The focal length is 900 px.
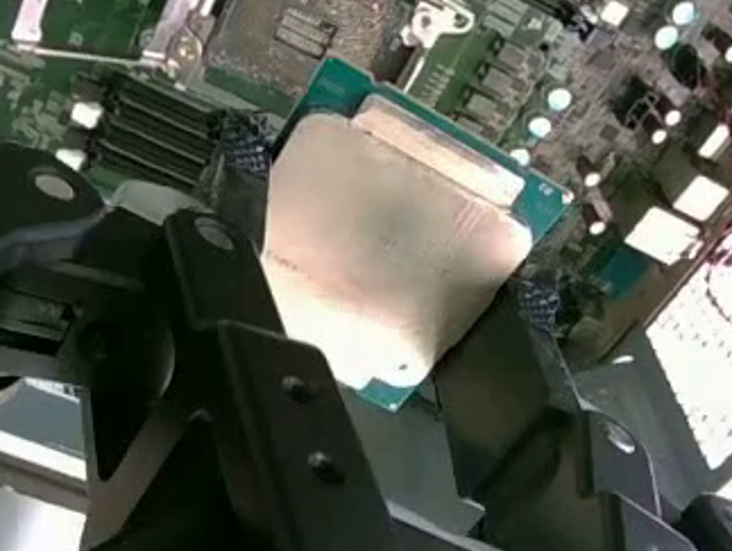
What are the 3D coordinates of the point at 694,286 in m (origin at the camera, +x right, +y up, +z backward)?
(0.120, -0.004, -0.338)

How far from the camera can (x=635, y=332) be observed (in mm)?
356

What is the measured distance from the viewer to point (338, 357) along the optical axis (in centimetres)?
15.7

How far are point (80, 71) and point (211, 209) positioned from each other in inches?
8.83

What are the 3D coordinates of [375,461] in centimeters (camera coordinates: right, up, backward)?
(0.3, -6.4, -30.8)

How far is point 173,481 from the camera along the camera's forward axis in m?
0.09

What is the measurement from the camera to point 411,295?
0.15 meters

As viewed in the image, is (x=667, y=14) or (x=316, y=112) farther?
(x=667, y=14)

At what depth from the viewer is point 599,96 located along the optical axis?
338 mm

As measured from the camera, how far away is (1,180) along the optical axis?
9.7 cm

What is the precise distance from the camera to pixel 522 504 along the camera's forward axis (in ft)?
0.40

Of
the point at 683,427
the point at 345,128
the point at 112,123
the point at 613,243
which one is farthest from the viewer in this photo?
the point at 613,243

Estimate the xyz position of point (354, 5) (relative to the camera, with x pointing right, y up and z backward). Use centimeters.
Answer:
(-0.4, 9.3, -31.3)

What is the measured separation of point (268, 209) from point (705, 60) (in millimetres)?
241

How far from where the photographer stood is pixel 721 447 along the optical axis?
0.29 metres

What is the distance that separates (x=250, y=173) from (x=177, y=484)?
0.191 feet

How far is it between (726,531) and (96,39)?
27.6 cm

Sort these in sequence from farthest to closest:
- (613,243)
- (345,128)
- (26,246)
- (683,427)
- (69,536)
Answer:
(69,536) → (613,243) → (683,427) → (345,128) → (26,246)

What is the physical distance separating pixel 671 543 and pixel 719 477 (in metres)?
0.20

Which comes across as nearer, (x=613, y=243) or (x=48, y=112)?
(x=48, y=112)

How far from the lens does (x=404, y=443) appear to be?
323mm

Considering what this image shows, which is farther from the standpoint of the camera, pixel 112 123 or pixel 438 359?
pixel 112 123

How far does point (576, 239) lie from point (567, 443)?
0.850ft
